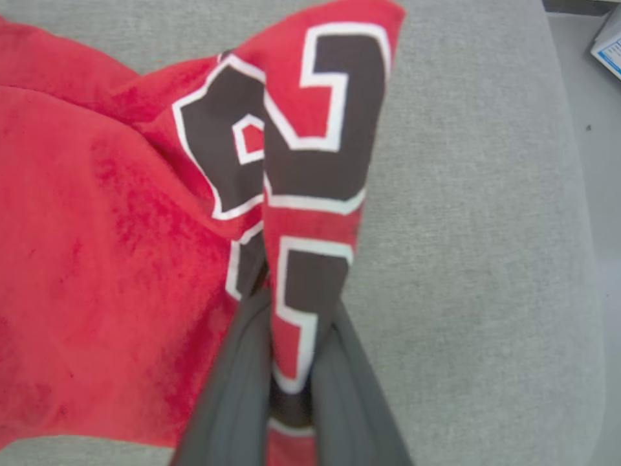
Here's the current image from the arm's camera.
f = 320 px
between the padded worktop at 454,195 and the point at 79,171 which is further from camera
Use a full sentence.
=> Between the padded worktop at 454,195 and the point at 79,171, the one lying at greater depth is the padded worktop at 454,195.
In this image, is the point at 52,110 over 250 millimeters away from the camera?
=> No
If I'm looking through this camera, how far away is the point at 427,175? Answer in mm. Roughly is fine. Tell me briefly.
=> The depth of the point at 427,175 is 171 millimeters.
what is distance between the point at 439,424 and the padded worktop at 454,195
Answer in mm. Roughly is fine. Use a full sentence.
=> In the real scene, the point at 439,424 and the padded worktop at 454,195 are separated by 118 millimeters, point to point.
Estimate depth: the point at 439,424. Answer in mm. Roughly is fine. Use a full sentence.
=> The distance between the lens and the point at 439,424 is 164 millimeters.
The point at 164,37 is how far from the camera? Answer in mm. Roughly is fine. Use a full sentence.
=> From where the picture was taken, the point at 164,37 is about 151 millimeters away.
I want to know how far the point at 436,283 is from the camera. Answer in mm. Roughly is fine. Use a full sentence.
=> From the viewpoint of this photo, the point at 436,283 is 167 millimeters away.
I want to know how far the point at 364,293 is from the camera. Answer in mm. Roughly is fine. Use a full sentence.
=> The estimated depth of the point at 364,293 from the camera is 160 millimeters.
